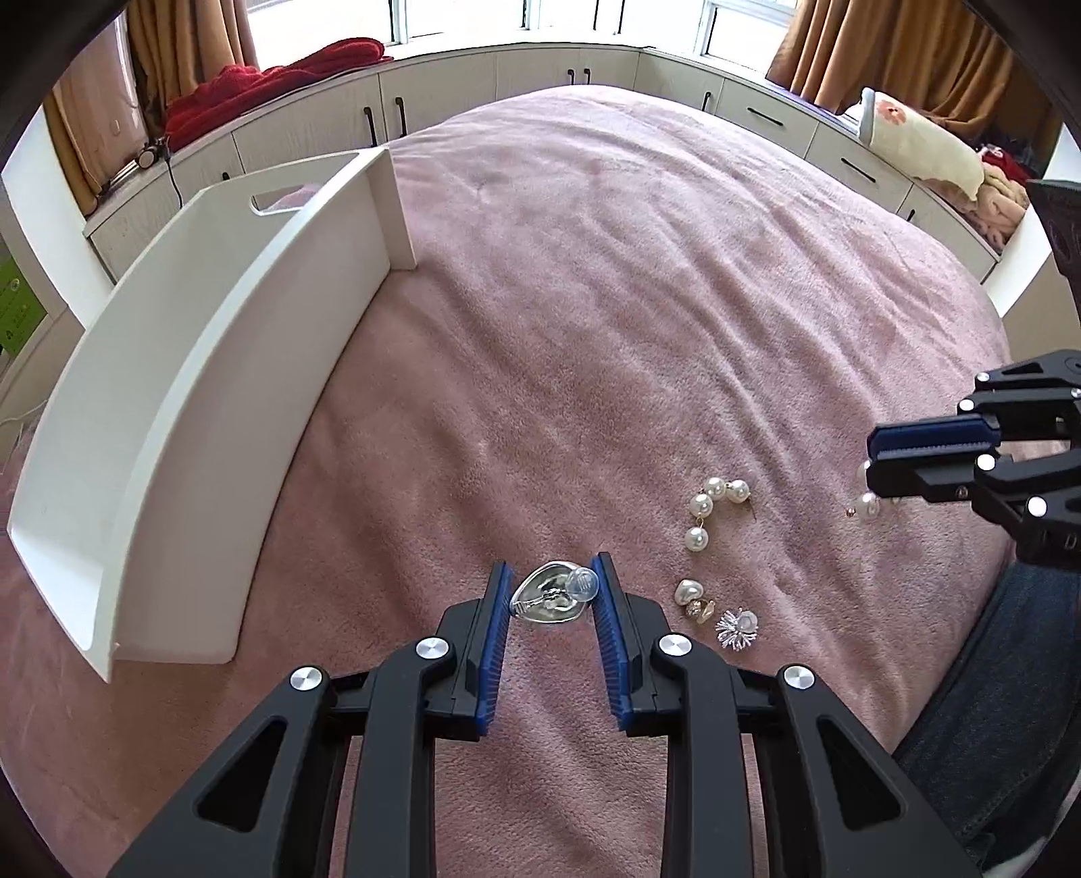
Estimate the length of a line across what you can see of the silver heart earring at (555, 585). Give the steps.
True span ≈ 1.8 cm
Edge pixels: (551, 623), (558, 561)
Apparent span = sqrt((558 - 551)^2 + (623 - 561)^2) = 62 px
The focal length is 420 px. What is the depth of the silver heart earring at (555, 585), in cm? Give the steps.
Distance from the camera = focal length * true span / apparent span = 420 * 1.8 / 62 = 12.2 cm
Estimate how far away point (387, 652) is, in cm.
16.2
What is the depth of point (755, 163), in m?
0.356
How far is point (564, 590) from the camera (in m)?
0.115
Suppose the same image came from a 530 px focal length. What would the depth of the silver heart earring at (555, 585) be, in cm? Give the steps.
Distance from the camera = focal length * true span / apparent span = 530 * 1.8 / 62 = 15.4 cm
